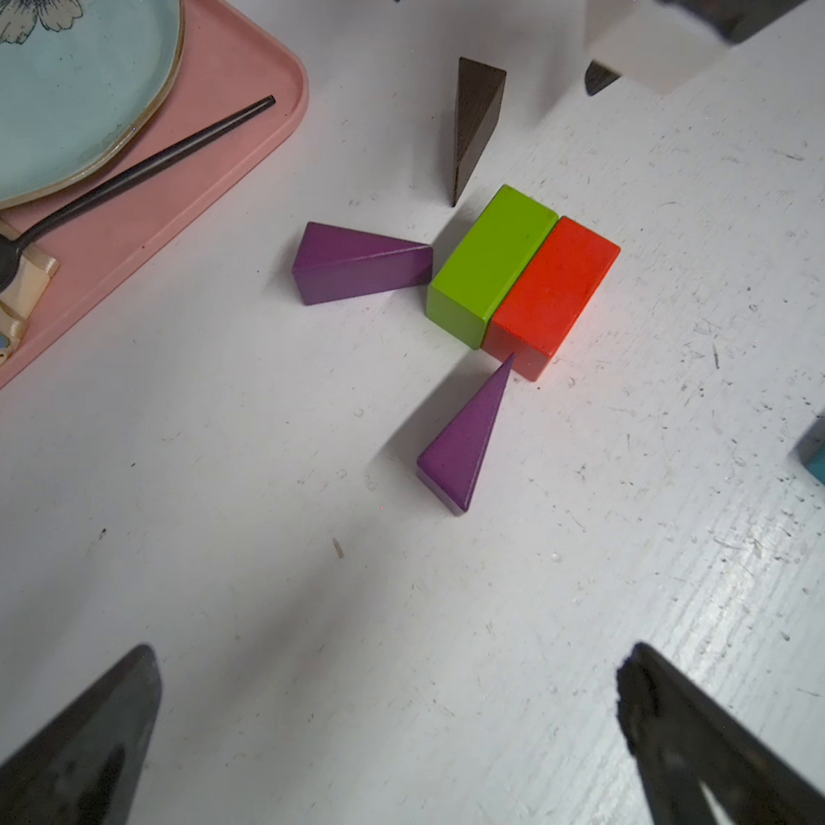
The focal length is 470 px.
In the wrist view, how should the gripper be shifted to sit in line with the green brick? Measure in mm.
right: 42 mm, up: 44 mm

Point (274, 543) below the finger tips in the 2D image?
no

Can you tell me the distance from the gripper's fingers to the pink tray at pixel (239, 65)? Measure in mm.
about 313 mm

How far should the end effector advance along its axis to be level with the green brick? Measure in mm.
about 143 mm

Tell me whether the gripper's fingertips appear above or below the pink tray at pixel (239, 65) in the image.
below

